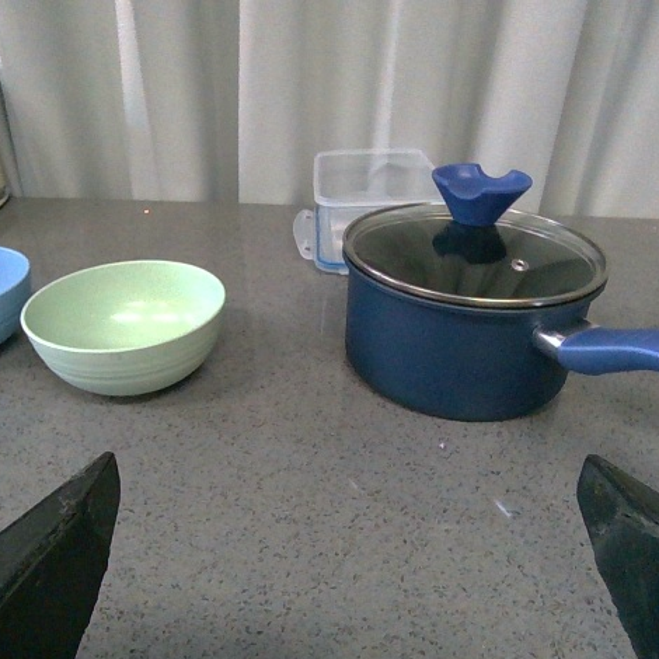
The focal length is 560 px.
Figure out whether the green bowl at x=121, y=328 lies left or right of the hand. Answer: left
How far should the end effector advance along its axis to be level with the green bowl at x=121, y=328 (cm)? Just the number. Answer: 30.2
